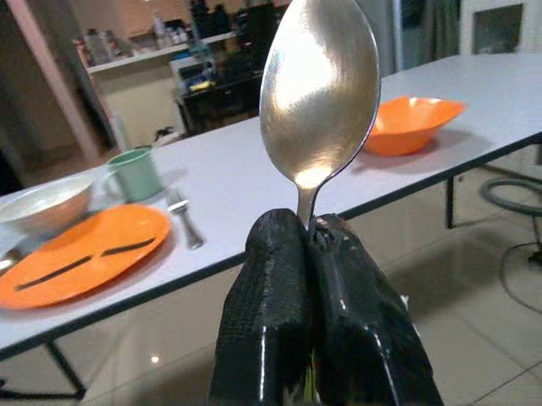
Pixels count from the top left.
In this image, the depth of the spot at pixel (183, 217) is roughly 49.6 centimetres.
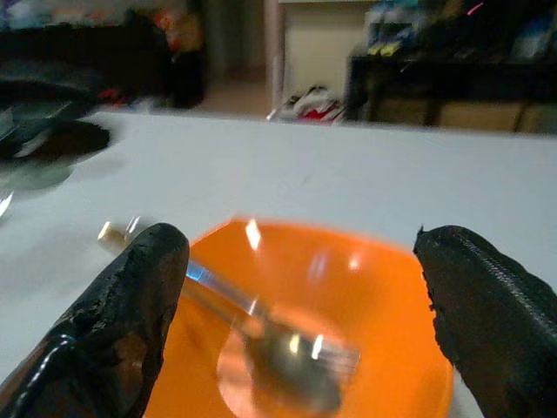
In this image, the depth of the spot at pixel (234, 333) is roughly 25.7 centimetres.
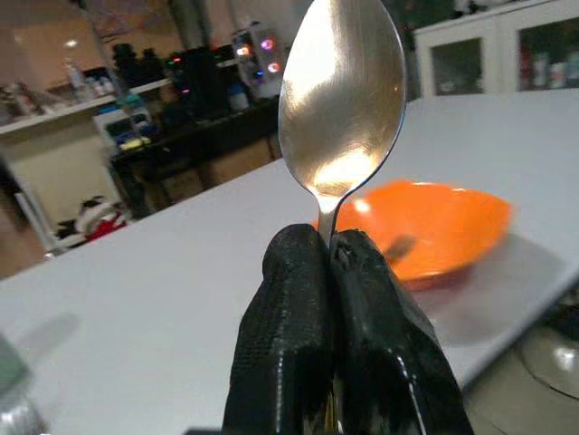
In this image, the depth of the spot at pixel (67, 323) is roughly 48.4 centimetres.
